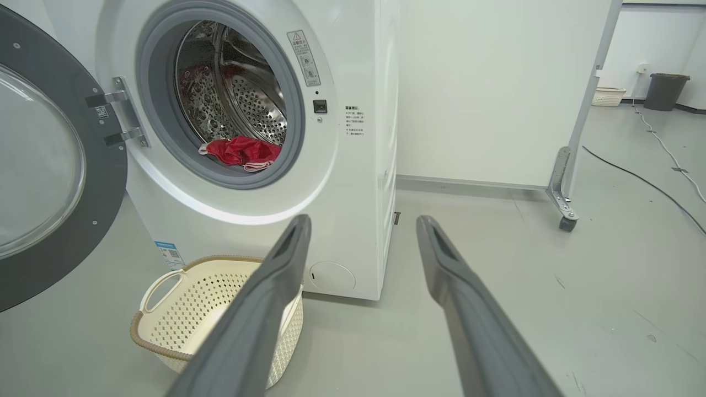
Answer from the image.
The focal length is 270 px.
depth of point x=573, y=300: 64.5 centimetres
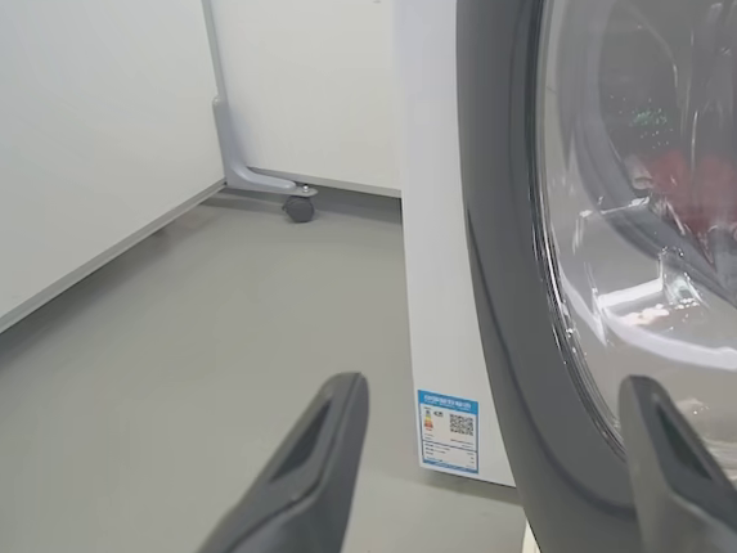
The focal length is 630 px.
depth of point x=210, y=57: 128.0 centimetres
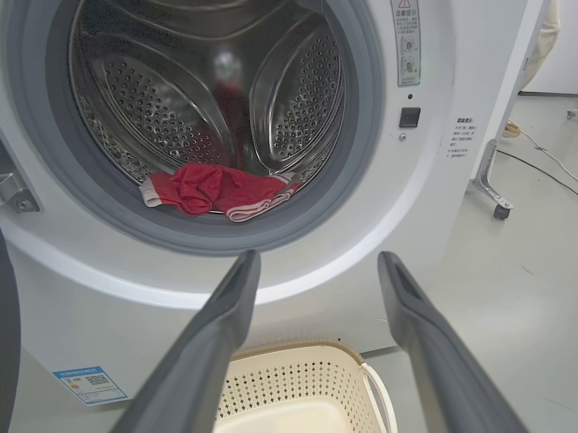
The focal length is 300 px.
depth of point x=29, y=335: 36.9 centimetres
